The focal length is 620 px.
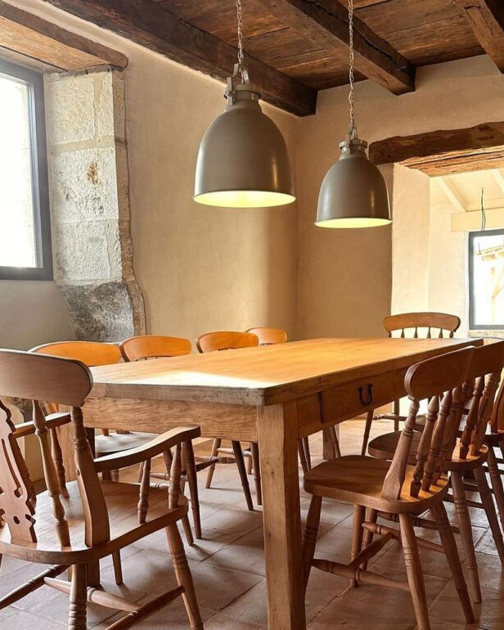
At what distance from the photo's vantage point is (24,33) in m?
3.28

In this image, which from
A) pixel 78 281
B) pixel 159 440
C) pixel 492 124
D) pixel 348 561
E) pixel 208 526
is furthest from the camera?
pixel 492 124

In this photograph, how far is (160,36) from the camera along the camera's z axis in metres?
3.91

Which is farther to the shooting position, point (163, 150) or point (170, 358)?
point (163, 150)

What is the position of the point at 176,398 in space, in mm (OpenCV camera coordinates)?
(-214, 238, 1756)

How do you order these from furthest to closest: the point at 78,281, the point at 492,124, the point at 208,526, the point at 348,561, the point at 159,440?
the point at 492,124 → the point at 78,281 → the point at 208,526 → the point at 348,561 → the point at 159,440

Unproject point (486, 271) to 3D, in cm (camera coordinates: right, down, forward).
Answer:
(334, -62, 874)

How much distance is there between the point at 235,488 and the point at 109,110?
231cm

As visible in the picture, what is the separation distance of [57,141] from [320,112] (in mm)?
2534

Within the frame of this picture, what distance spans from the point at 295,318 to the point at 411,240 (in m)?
1.27

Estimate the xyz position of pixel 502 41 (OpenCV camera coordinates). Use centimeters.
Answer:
(162, -176, 398)

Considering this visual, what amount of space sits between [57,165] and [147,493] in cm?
267

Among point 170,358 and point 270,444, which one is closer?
point 270,444

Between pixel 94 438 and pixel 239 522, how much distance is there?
0.88 m

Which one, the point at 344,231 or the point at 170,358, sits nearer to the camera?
the point at 170,358

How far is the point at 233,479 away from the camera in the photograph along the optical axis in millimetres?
3556

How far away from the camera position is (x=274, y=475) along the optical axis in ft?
5.51

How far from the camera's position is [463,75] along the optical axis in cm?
478

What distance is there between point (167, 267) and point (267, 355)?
1649mm

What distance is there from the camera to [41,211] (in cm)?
376

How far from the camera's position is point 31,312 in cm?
359

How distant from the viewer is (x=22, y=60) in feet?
11.9

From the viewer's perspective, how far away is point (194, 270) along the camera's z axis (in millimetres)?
4391
